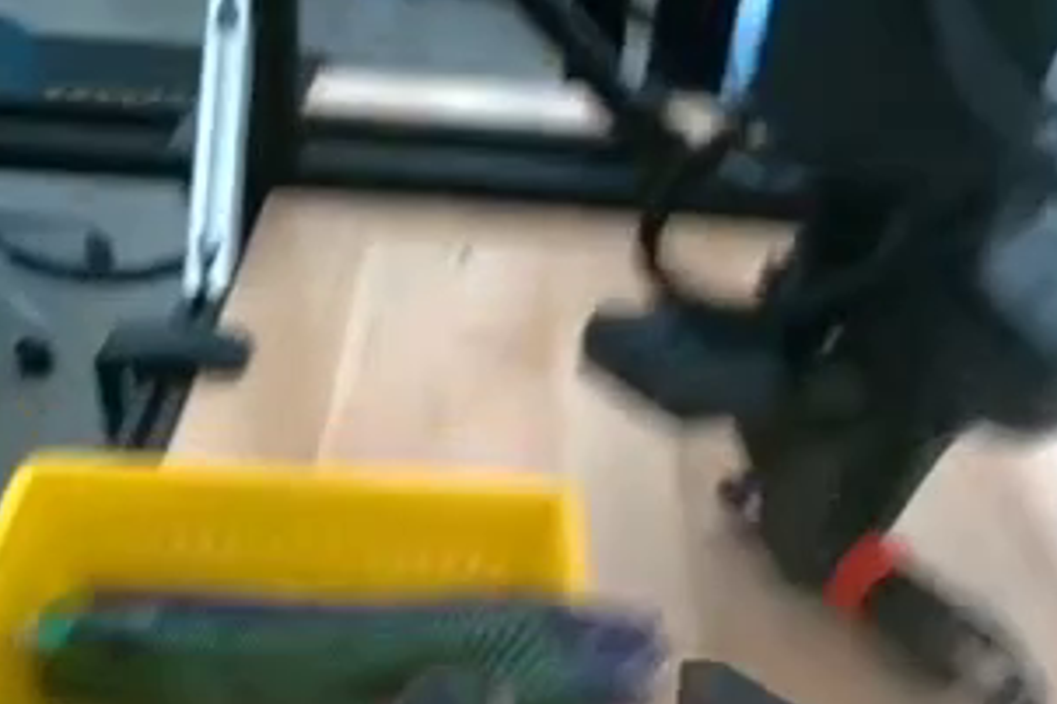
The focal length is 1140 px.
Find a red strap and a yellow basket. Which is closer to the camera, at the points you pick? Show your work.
Red strap: pixel (873, 558), depth ~ 36.5 cm
Yellow basket: pixel (110, 523), depth ~ 30.9 cm
Comparison: 30.9 < 36.5
Closer: yellow basket
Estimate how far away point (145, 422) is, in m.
0.447
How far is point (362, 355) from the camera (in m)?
0.492
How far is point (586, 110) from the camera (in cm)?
67.2
